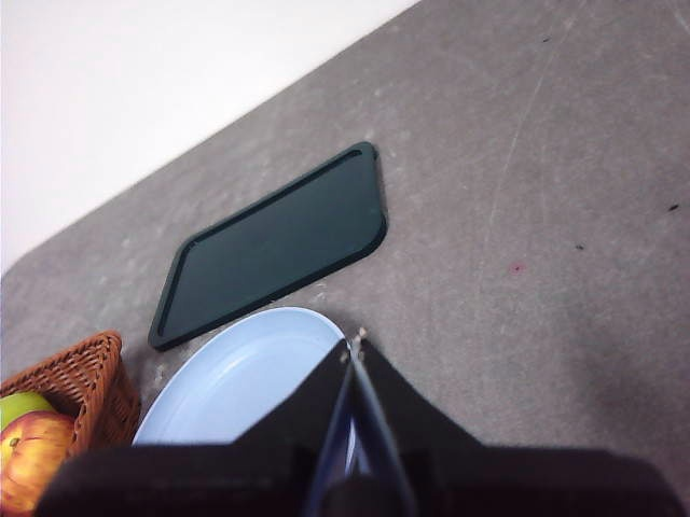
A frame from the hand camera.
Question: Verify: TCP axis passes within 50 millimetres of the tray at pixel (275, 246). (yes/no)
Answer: No.

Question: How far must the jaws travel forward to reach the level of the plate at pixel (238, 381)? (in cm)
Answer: Close to 21 centimetres.

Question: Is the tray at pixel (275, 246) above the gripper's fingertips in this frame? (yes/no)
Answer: Yes.

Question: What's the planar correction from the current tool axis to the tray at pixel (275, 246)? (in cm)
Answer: To center the tray at pixel (275, 246) on the tool axis, the gripper moves 8 centimetres to the left and 9 centimetres down.

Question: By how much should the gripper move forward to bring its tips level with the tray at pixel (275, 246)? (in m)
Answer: 0.34 metres ahead.

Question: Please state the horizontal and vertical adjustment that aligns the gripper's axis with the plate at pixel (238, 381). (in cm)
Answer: Move the gripper 9 centimetres to the left and 16 centimetres down.

